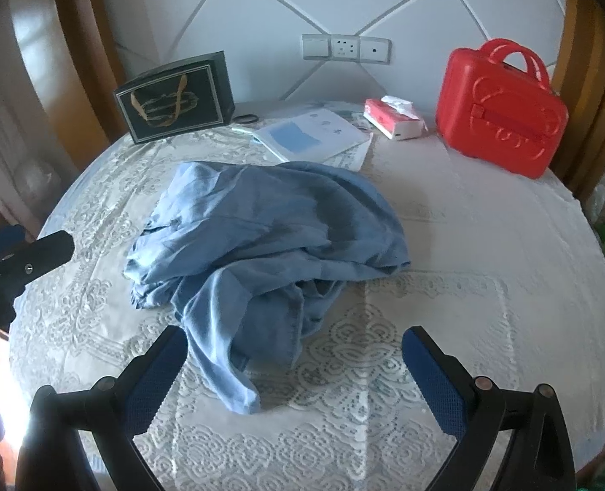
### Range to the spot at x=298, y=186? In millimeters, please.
Looks like 363 millimeters.

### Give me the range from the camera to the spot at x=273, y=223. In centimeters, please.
It's 30.6 centimeters away.

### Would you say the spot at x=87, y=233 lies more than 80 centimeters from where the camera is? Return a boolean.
false

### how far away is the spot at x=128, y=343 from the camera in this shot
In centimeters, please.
28.1 centimeters from the camera.

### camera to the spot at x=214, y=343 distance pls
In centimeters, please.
Estimated at 21.2 centimeters.

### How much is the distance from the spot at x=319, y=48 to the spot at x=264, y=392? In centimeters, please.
Roughly 82.8 centimeters in a straight line.

